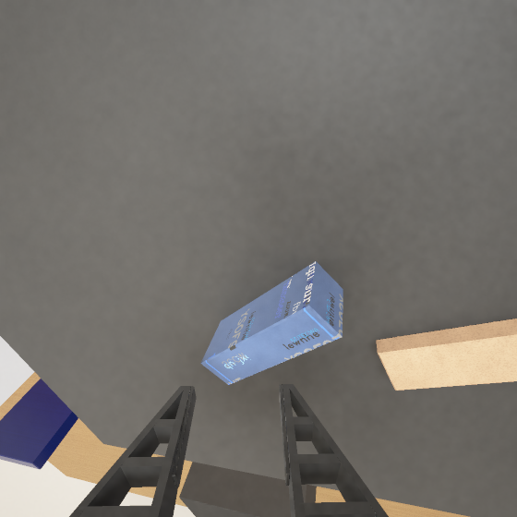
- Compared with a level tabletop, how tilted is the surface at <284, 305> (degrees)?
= 90
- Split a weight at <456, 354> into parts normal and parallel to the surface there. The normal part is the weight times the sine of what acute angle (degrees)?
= 90
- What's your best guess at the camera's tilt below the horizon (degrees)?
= 53
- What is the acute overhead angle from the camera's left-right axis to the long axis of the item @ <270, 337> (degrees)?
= 46
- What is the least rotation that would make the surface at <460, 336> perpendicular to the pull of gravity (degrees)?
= 90
